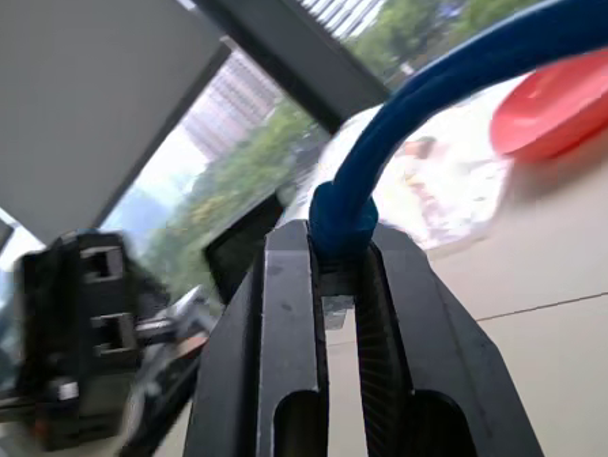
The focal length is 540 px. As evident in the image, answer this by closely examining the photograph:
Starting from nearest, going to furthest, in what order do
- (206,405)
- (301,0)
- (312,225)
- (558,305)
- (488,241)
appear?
(206,405)
(312,225)
(558,305)
(488,241)
(301,0)

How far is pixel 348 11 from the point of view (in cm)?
124.5

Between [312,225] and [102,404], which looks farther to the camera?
[102,404]

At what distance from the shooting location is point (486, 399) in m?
0.062

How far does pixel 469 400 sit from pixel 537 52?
0.128 feet

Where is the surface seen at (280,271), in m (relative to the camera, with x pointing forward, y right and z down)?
(0.077, -0.003, 0.006)

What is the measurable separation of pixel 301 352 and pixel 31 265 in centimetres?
20.2

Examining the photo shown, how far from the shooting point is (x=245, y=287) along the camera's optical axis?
0.076 meters

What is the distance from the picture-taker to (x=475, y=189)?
493 mm

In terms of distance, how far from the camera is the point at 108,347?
0.644ft

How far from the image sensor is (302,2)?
4.070 ft

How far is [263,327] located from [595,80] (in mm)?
493

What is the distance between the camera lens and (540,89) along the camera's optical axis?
1.637ft

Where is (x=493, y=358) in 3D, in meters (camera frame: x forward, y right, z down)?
(0.066, 0.023, 0.016)

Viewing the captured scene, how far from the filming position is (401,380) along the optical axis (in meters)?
0.065

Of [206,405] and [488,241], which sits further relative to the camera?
[488,241]

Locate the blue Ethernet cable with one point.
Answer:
(514,42)

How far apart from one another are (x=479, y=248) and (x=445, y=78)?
1.285ft
